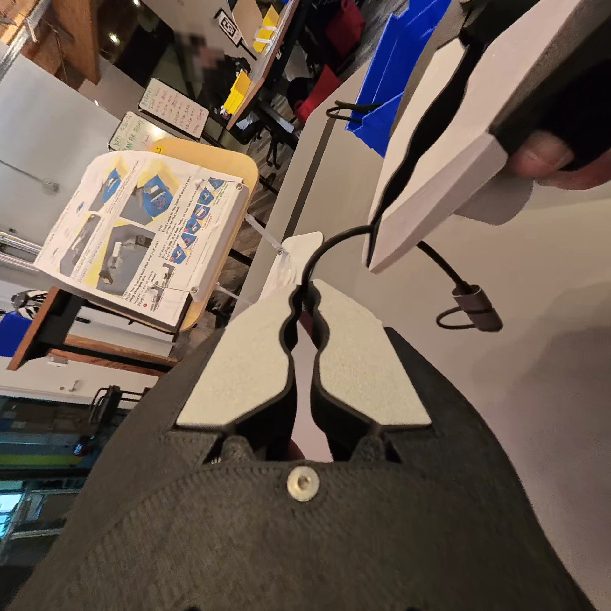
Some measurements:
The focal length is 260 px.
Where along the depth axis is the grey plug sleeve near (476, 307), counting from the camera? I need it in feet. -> 0.5
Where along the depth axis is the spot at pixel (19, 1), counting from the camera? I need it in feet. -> 10.6
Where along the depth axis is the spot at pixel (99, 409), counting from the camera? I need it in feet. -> 6.5
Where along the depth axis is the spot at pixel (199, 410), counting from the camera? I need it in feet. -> 0.2
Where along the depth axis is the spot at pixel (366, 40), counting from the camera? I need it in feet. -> 8.3
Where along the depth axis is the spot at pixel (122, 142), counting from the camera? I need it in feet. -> 4.3
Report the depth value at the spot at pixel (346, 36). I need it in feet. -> 8.7
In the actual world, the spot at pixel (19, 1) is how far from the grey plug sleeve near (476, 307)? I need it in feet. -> 20.1
